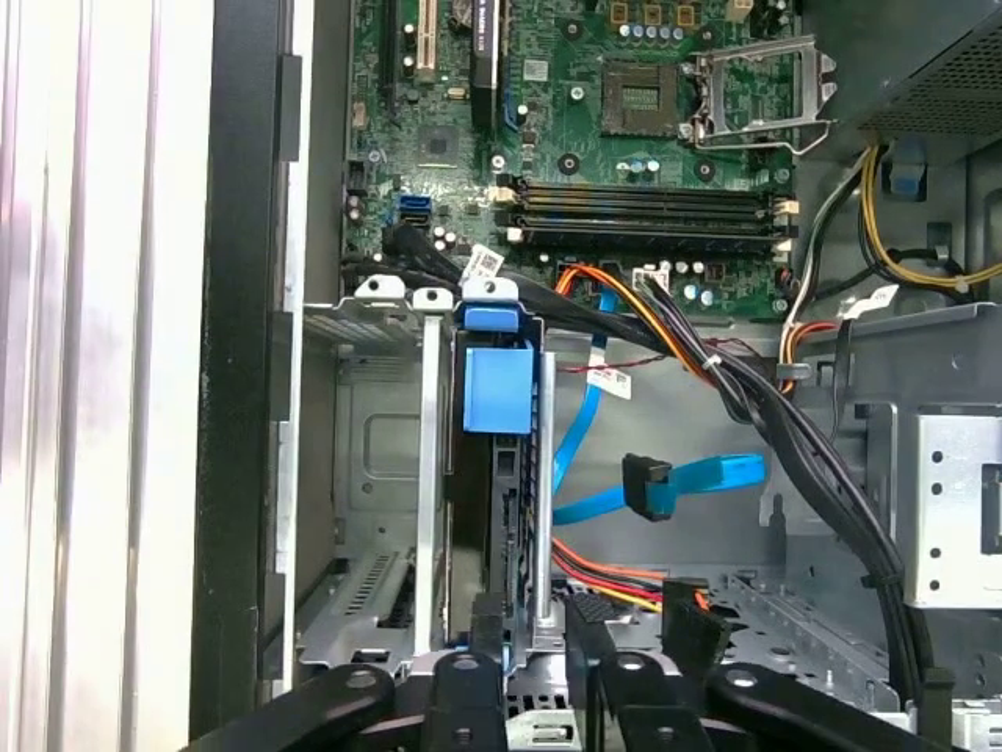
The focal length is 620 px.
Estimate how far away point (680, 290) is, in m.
0.336
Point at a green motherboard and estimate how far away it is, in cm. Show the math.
Pixel: (415, 144)
Edge pixels: (350, 149), (791, 161)
Apparent size = √((791 − 350)² + (161 − 149)²) = 441 px
Physical size ≈ 24.0 cm
Distance from the camera = focal length × physical size ÷ apparent size = 620 × 24.0 ÷ 441 = 33.7 cm
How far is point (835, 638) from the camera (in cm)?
26.7
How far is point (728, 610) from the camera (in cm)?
30.7
